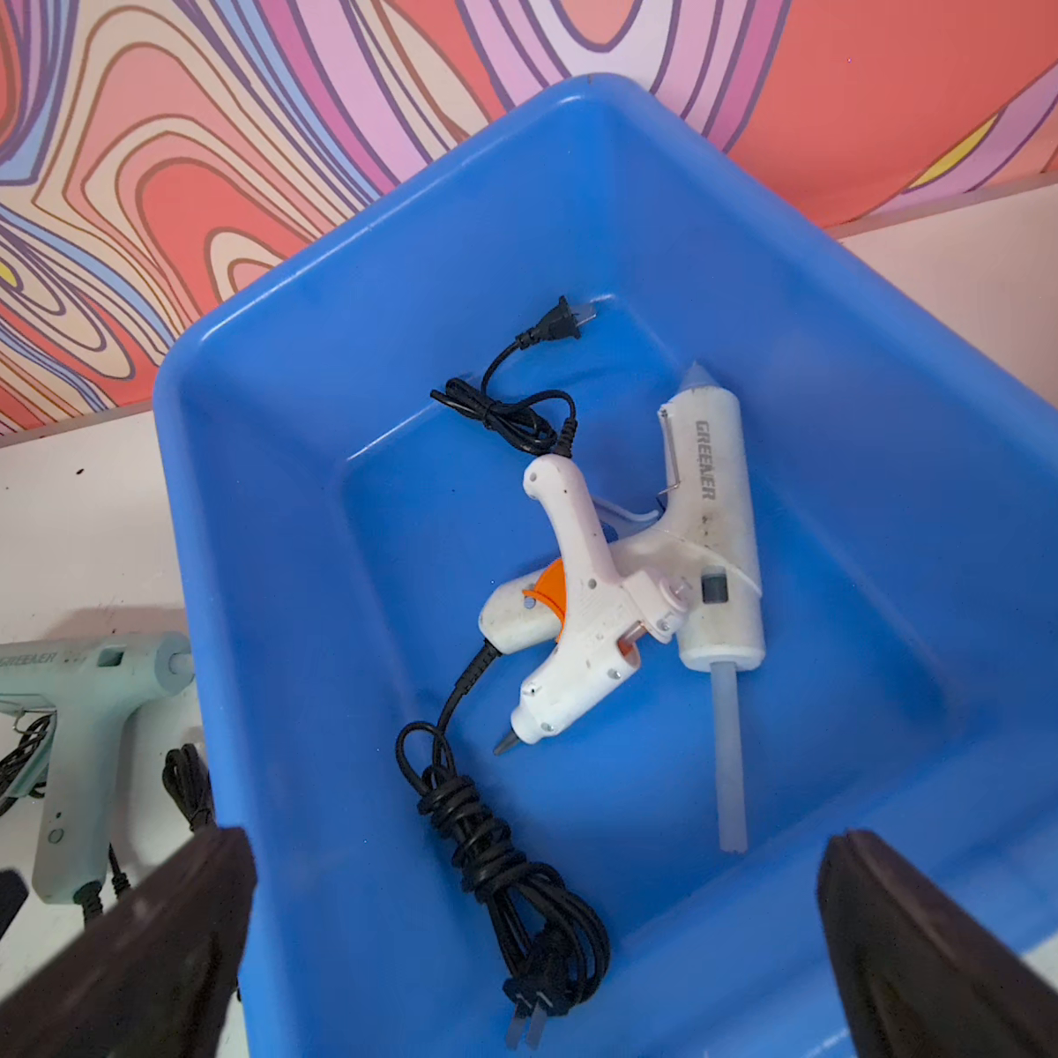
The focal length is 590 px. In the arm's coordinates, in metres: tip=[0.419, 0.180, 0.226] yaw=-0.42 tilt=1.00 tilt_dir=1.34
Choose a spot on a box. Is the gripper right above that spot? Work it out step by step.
Box: pixel (965, 512)
Spot straight below the gripper: (671, 877)
Offset right in the picture ≈ 0.127 m
Offset up in the picture ≈ 0.113 m
Picture right, in the arm's axes = (cos(yaw), sin(yaw)) = (cos(-0.42), sin(-0.42)) = (0.913, -0.408)
Picture up, in the arm's axes = (-sin(yaw), cos(yaw)) = (0.408, 0.913)
Move = offset right * picture right + offset up * picture up = 0.127 * (0.913, -0.408) + 0.113 * (0.408, 0.913) = (0.162, 0.051) m
New position = tip + move = (0.419, 0.180) + (0.162, 0.051) = (0.581, 0.231) m
Distance to move = sqrt(0.162^2 + 0.051^2) = 0.170 m
Lined up (within 0.02 m)? 0.170 >= 0.02, so no
